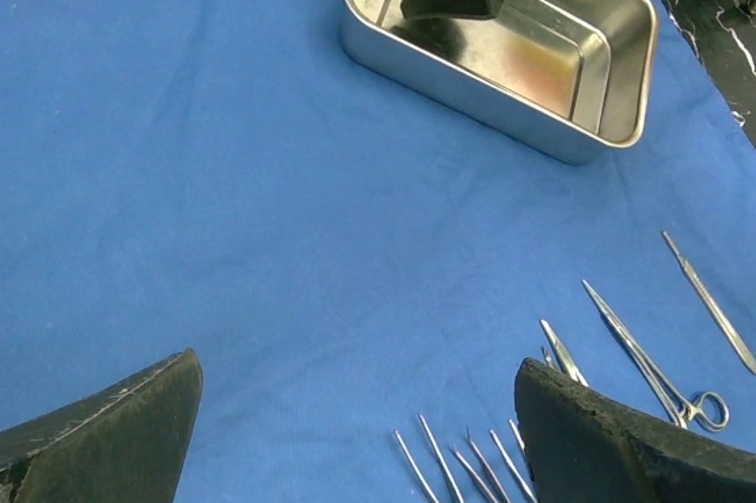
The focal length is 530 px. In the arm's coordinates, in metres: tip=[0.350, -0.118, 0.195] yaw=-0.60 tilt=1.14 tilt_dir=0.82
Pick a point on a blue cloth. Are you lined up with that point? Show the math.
Blue cloth: at (173, 167)
Where the gripper would land, going straight down: (264, 403)
Gap right in the image ≈ -0.064 m
Gap up in the image ≈ 0.141 m
Image right, in the arm's axes = (cos(yaw), sin(yaw)) = (cos(-0.60), sin(-0.60)) = (0.825, -0.565)
Image up, in the arm's axes = (-sin(yaw), cos(yaw)) = (0.565, 0.825)
Move = gap right × image right + gap up × image up = -0.064 × (0.825, -0.565) + 0.141 × (0.565, 0.825) = (0.027, 0.152) m
Goal = tip + move = (0.350, -0.118) + (0.027, 0.152) = (0.377, 0.034) m
Distance to move = √(0.027² + 0.152²) = 0.154 m
Lined up (within 0.02 m)? 0.154 ≥ 0.02, so no
